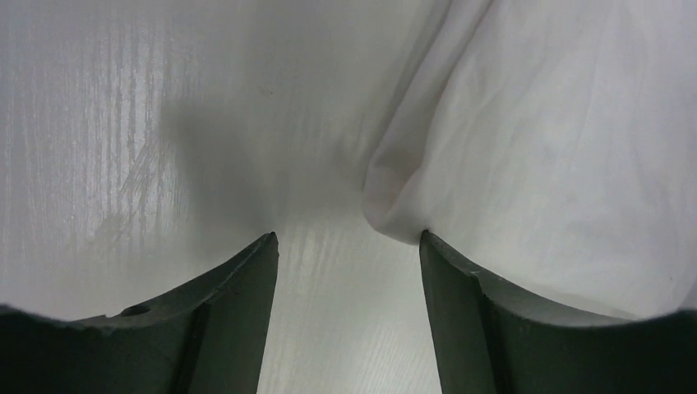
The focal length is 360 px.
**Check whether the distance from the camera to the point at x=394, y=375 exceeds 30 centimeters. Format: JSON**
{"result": false}

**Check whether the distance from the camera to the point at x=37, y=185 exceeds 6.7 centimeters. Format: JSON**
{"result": true}

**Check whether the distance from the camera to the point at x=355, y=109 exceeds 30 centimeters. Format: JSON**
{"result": false}

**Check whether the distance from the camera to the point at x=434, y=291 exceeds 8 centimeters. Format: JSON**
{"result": true}

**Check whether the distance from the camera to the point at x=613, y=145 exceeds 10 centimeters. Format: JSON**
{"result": true}

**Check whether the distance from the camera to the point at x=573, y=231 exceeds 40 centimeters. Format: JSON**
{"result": false}

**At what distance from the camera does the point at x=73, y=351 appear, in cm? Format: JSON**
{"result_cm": 4.4}

